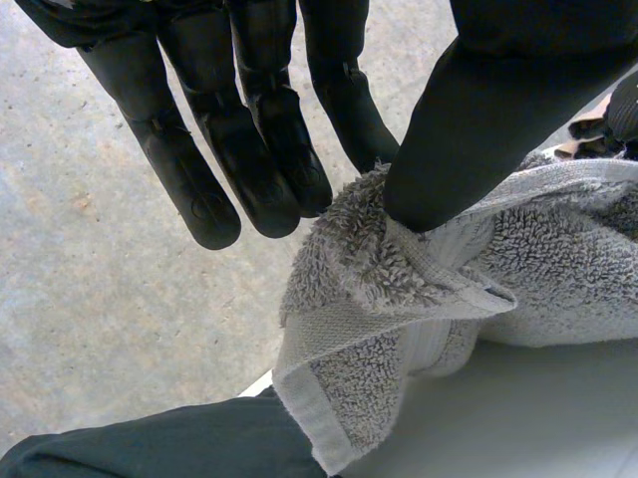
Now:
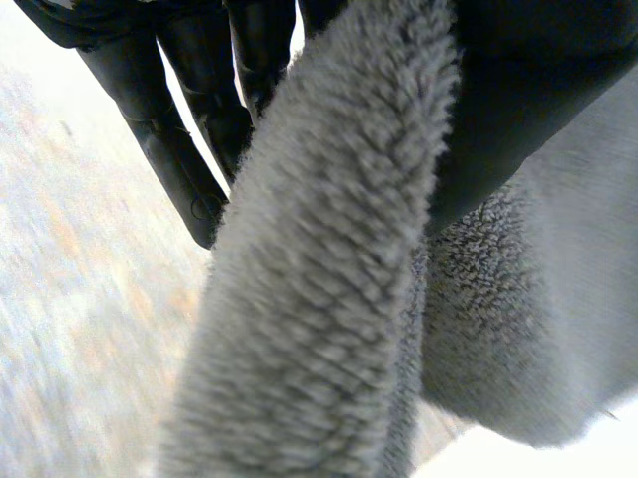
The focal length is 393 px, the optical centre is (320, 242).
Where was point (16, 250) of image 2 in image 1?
out of view
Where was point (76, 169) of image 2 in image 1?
out of view
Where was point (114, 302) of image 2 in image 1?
[8, 202]
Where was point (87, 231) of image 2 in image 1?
out of view
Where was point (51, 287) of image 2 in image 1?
out of view
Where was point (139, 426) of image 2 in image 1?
[48, 315]
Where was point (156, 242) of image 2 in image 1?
[49, 144]
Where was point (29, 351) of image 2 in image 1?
out of view
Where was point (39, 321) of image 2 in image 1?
out of view
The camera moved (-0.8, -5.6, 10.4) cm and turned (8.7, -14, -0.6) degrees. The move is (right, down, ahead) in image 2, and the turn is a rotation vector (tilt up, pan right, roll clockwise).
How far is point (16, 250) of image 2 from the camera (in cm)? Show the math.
Same point in image 1: out of view, so can't triangulate
Depth ≈ 57.0 cm
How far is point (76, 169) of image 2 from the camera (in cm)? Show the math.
Same point in image 1: out of view, so can't triangulate
Depth ≈ 60.6 cm
